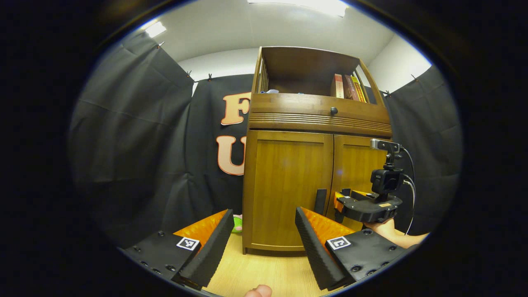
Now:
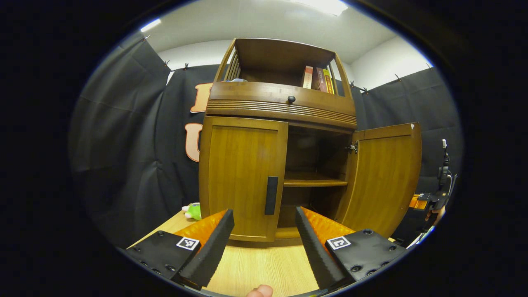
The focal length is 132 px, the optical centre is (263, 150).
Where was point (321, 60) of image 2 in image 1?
[347, 66]
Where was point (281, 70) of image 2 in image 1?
[309, 78]
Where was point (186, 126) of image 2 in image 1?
[218, 138]
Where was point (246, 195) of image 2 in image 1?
[293, 209]
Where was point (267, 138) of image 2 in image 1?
[313, 151]
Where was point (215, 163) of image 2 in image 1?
[262, 178]
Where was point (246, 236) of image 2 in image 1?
[287, 246]
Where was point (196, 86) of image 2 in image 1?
[224, 98]
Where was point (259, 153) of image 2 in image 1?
[306, 166]
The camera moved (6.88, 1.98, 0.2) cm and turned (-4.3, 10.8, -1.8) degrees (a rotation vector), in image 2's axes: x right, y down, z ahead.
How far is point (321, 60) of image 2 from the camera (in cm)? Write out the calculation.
Same point in image 1: (347, 66)
Lens distortion: too large to triangulate
Estimated depth ≈ 56.3 cm
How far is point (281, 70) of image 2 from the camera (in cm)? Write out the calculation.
Same point in image 1: (309, 78)
Lens distortion: too large to triangulate
Estimated depth ≈ 75.9 cm
